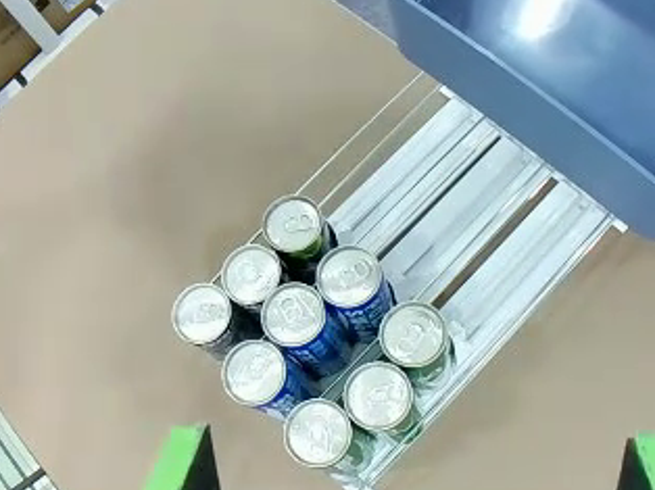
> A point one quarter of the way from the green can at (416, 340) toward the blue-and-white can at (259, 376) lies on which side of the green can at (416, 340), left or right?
left
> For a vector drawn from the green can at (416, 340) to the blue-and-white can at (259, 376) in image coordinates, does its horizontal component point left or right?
left
